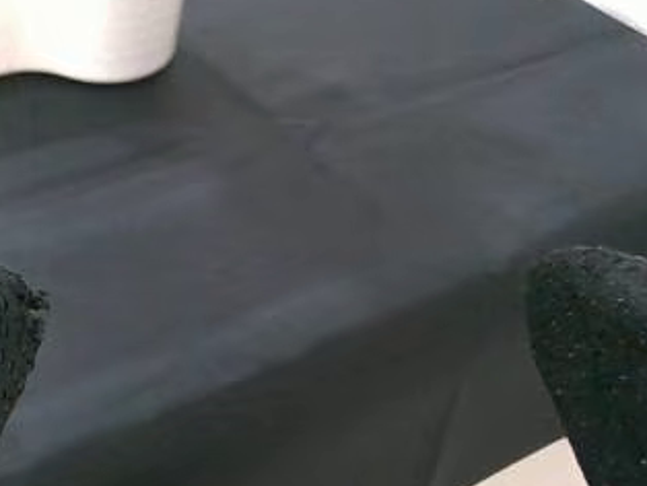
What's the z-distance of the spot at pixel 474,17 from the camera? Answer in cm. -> 41.6 centimeters
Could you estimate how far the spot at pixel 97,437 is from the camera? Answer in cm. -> 21.1 centimeters
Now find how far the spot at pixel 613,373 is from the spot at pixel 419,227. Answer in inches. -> 8.0 inches
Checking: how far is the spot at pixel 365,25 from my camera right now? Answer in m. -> 0.391 meters
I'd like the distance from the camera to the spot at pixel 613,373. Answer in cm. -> 8.8 centimeters
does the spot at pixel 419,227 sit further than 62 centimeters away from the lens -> no
